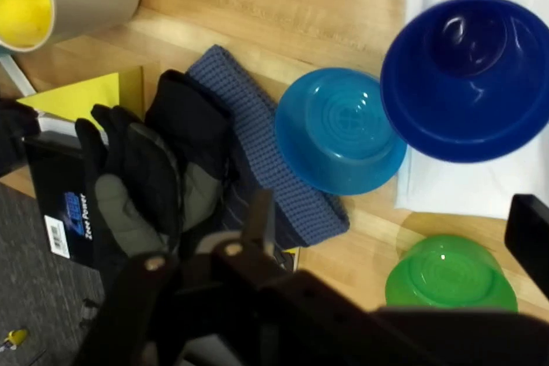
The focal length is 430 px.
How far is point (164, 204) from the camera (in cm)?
43.0
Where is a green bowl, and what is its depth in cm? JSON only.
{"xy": [445, 276], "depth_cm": 44.6}
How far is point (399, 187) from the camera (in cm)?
41.1
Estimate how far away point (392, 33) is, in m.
0.364
